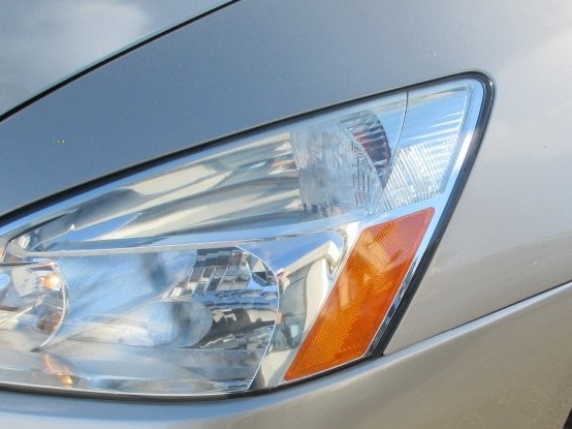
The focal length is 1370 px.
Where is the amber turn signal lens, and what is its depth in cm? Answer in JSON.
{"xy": [362, 296], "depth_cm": 142.4}
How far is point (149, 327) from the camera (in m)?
1.430
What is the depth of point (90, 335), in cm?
143.4
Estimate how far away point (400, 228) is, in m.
1.427
